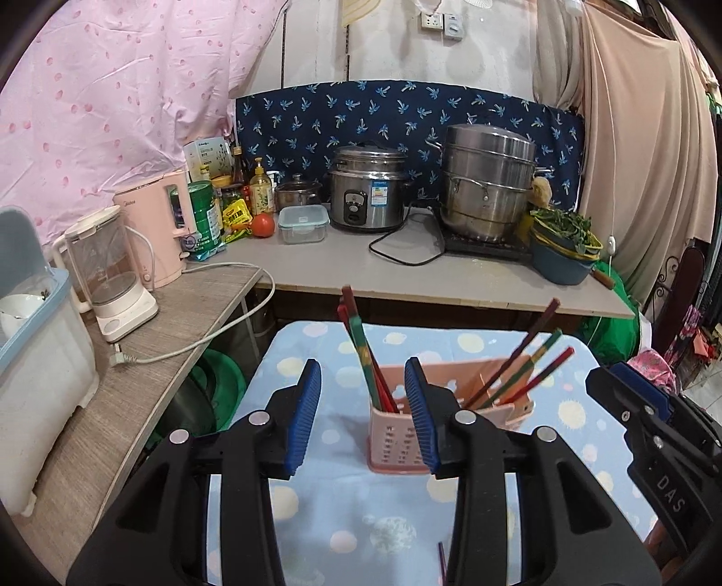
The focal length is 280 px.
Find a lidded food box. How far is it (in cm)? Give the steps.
Pixel: (303, 223)
Edges: (278, 226), (328, 222)
Size in pixels = √((328 - 278)² + (226 - 222)²) = 50 px
Actual size ≈ 14.3 cm
Depth = focal length × actual size / size in pixels = 280 × 14.3 / 50 = 80.1 cm
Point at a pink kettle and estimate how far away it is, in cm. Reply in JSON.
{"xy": [156, 235], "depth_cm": 47.9}
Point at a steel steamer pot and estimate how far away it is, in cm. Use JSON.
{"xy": [488, 180], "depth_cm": 63.2}
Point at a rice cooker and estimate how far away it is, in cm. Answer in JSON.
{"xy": [368, 189], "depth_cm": 76.6}
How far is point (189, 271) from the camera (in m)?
0.580
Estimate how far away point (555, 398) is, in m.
0.368
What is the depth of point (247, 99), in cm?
87.6
